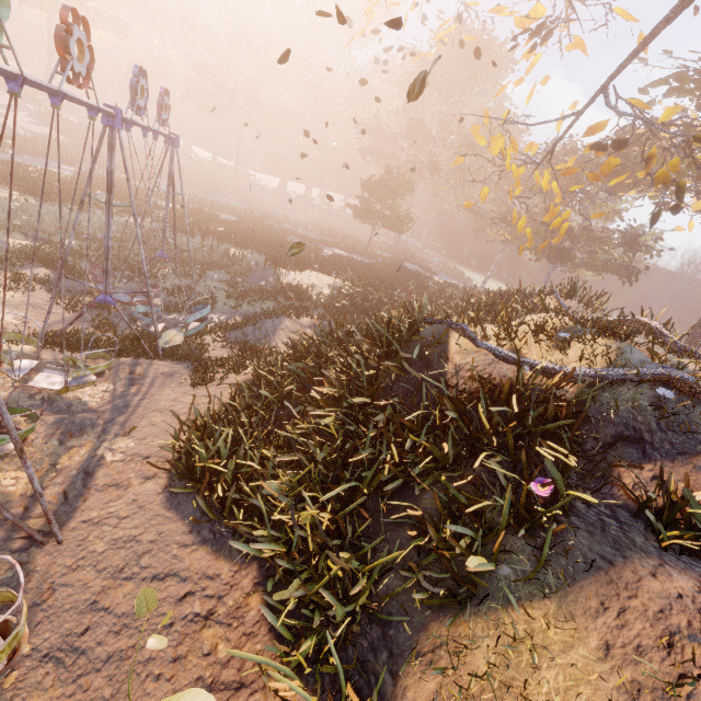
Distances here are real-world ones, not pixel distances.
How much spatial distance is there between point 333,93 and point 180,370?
196 feet

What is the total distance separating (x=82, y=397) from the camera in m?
8.73

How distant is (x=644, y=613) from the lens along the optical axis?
12.3 ft

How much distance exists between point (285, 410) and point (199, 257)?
52.7ft

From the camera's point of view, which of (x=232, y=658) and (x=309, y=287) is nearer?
(x=232, y=658)

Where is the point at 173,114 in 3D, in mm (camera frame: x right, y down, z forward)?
(-29698, -39628, 58844)

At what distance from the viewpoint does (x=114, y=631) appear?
490 centimetres

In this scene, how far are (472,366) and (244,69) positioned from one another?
238 ft

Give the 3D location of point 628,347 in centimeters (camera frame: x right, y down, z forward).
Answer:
(580, -6, 732)

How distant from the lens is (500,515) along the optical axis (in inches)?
201

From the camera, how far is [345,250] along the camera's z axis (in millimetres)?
37781

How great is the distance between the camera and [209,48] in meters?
51.3

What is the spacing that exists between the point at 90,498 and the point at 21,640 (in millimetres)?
2817

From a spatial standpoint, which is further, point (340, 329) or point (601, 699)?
point (340, 329)

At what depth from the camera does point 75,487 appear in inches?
254

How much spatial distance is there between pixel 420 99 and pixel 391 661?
192 feet

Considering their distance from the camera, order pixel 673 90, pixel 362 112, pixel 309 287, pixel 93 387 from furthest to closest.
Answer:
1. pixel 362 112
2. pixel 673 90
3. pixel 309 287
4. pixel 93 387

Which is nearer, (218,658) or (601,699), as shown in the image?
(601,699)

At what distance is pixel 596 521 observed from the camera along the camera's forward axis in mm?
4945

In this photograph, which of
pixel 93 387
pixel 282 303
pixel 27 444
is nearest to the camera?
pixel 27 444

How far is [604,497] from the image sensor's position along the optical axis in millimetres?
5512

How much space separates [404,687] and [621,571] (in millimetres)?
3002

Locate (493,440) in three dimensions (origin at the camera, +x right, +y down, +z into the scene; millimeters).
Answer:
(2237, 1414, 5484)
